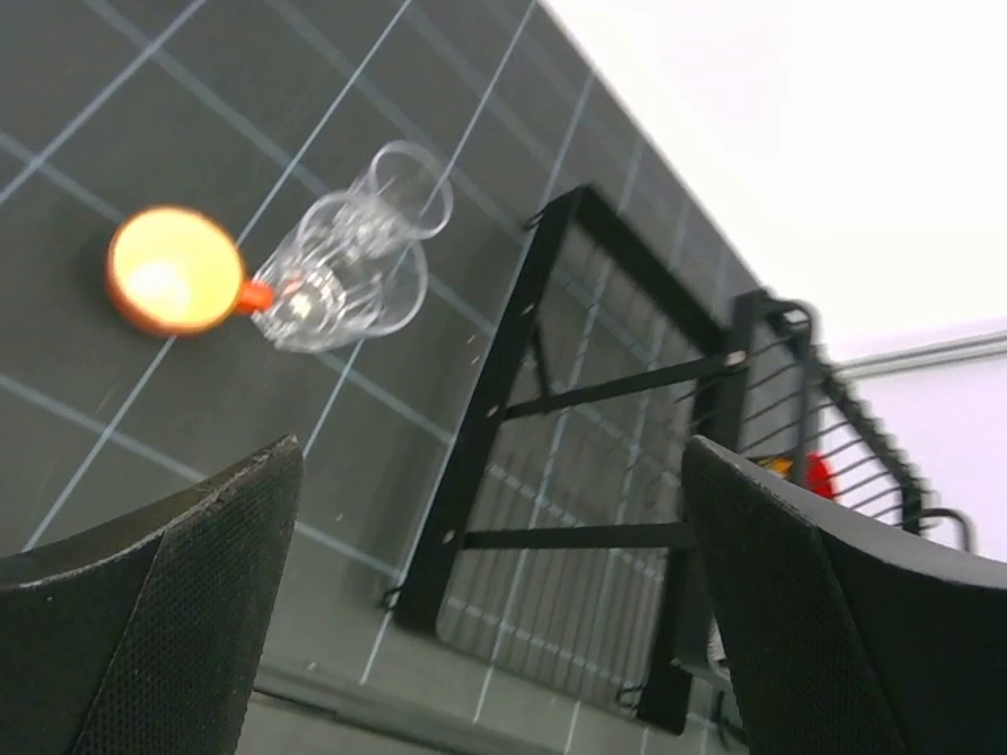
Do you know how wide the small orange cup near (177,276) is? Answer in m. Around 0.066 meters across.
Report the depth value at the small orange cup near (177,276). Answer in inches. 12.4 inches from the camera.
